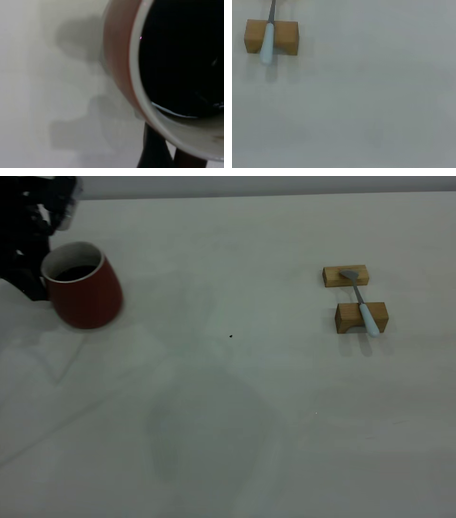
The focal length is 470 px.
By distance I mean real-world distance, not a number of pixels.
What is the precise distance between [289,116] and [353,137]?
0.075 meters

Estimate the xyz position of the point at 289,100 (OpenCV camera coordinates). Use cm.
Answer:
(-6.1, 1.8, 52.2)

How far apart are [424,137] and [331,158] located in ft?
0.341

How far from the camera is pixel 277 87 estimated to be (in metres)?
0.530

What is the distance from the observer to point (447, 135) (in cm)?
51.0

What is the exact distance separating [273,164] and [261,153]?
0.019 m

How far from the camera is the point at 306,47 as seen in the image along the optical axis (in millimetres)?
560

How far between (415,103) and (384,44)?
0.282 feet

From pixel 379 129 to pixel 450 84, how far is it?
0.102 m

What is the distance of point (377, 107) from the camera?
1.718ft

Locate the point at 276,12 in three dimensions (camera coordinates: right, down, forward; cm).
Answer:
(-8.4, -9.0, 58.5)

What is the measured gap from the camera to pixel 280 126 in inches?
19.86

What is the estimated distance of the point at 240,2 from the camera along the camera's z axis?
591mm

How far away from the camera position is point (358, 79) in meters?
0.541

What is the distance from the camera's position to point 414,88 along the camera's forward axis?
21.19 inches

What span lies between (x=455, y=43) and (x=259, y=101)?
24.5 cm

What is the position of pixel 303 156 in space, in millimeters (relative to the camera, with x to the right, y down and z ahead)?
(-43, 77, 488)

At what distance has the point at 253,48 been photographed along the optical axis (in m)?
0.545

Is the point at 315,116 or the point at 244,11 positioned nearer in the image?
the point at 315,116
